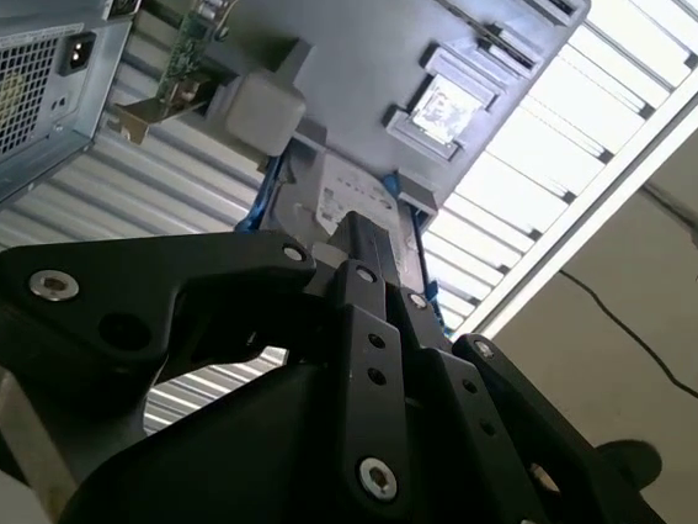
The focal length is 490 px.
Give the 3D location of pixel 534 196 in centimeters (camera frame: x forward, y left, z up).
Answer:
(38.4, -14.7, 5.2)

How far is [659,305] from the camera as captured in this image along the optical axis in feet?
4.693

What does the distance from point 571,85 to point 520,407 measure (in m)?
0.306

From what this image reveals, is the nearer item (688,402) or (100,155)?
(100,155)

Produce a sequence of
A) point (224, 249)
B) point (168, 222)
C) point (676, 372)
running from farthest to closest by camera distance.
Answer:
point (676, 372) > point (168, 222) > point (224, 249)

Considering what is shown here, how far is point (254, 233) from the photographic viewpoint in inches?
4.41

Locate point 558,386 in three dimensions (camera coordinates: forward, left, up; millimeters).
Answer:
(1620, -695, -412)

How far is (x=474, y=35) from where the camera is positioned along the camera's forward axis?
1.028ft

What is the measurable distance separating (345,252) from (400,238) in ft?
0.551

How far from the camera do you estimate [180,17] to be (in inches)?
12.41

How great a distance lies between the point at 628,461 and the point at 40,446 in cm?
221.2

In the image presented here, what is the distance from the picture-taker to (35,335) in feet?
0.209

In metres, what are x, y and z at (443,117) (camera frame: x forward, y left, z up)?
(0.331, -0.065, 0.099)

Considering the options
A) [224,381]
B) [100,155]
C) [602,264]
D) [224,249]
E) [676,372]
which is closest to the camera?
[224,249]

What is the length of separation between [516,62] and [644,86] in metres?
0.109

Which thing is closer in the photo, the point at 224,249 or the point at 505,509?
the point at 505,509

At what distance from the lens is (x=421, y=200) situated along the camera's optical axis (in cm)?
34.2

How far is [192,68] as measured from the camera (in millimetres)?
288

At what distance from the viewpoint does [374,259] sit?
13.7cm

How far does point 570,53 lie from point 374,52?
0.437 ft

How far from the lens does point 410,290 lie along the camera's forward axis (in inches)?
5.16

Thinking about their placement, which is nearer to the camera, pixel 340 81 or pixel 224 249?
pixel 224 249

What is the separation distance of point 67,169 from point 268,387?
0.370m
